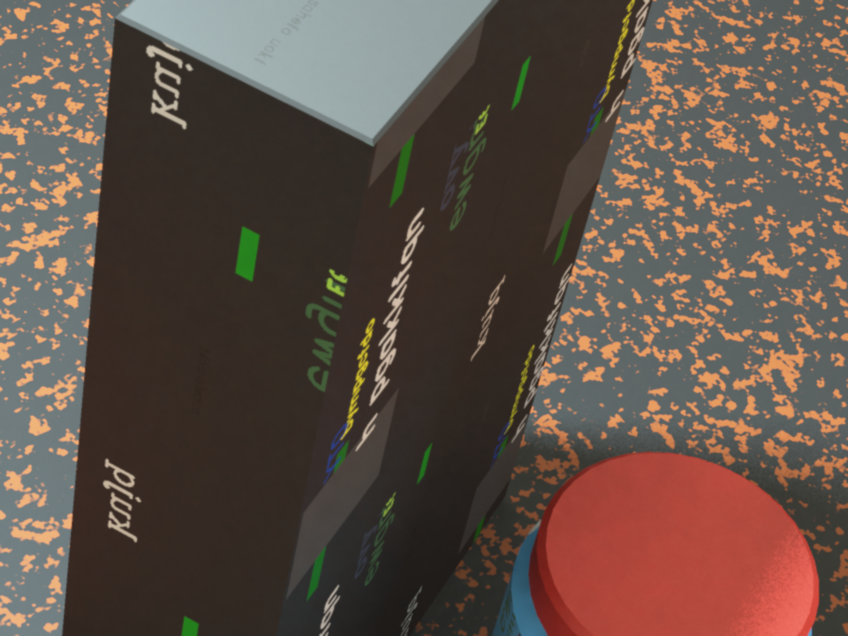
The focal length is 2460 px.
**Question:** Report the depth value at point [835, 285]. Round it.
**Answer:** Somewhere near 0.87 m.

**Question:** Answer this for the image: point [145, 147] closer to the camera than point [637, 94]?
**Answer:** Yes.

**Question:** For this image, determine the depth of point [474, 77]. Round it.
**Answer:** It's about 0.50 m away.

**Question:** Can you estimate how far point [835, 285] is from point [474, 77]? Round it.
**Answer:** Straight line: 0.40 m.

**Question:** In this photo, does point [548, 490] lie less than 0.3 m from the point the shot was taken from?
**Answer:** No.

